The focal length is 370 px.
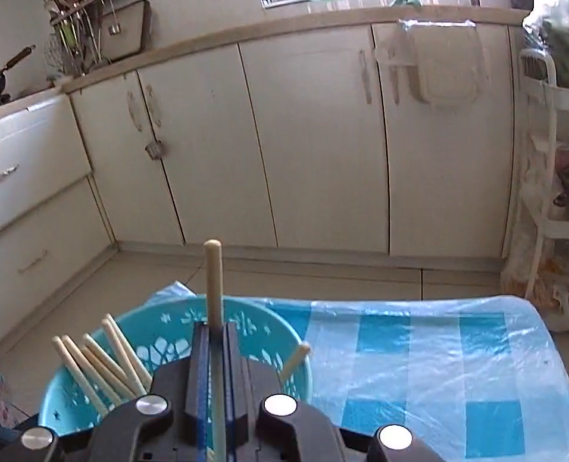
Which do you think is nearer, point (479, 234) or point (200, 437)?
point (200, 437)

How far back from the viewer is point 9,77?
4.341ft

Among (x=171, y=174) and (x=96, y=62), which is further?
(x=96, y=62)

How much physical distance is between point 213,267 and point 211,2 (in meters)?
1.603

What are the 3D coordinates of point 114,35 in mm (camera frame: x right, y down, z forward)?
(-740, -924, 1388)

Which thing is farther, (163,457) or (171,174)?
(171,174)

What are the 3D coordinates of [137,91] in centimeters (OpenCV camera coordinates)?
(-46.2, -46.5, 106.8)

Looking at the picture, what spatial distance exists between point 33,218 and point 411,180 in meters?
1.215

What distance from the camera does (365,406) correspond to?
287mm

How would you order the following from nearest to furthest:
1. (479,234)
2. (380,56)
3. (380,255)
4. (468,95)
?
(468,95), (380,56), (479,234), (380,255)

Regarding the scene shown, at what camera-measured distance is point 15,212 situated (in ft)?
3.133

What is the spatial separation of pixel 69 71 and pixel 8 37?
1.351 ft

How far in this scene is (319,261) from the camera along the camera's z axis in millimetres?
1215

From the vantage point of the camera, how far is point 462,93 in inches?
28.25

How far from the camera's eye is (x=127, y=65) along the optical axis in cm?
103.0

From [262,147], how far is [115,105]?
0.545m

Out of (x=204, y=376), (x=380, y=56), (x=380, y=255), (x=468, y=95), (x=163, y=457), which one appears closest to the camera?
(x=163, y=457)

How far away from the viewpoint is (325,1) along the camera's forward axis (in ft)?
4.135

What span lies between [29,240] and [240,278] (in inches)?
29.62

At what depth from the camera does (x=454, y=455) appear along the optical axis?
0.749 feet

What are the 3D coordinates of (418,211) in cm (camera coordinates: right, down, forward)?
(38.9, -5.8, 100.6)

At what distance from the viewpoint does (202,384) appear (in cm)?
8.5

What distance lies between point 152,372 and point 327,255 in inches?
40.00
